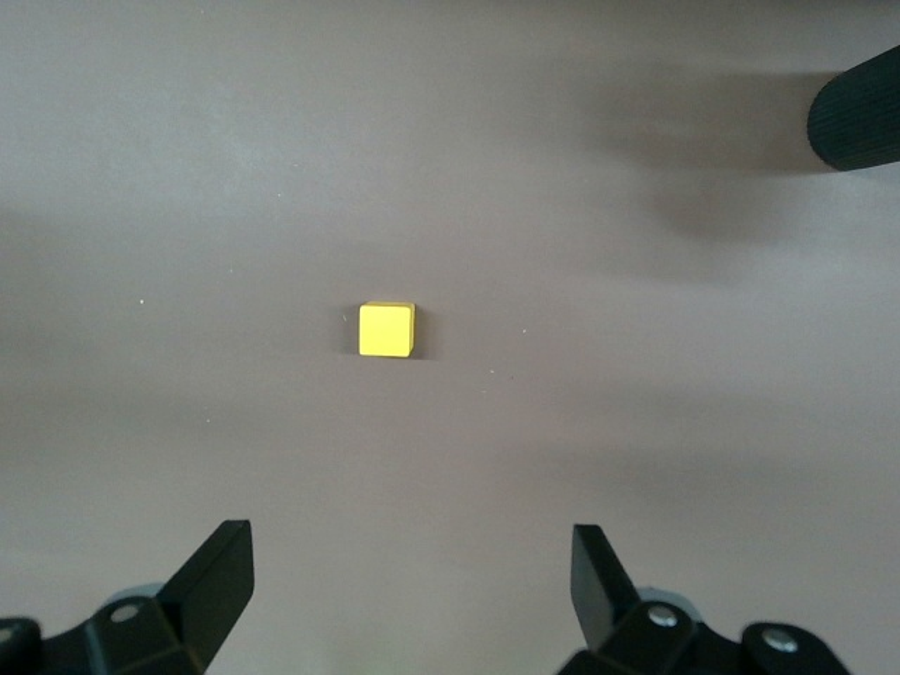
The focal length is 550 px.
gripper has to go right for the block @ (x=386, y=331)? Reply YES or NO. NO
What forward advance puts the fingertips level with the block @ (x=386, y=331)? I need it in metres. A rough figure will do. 0.37
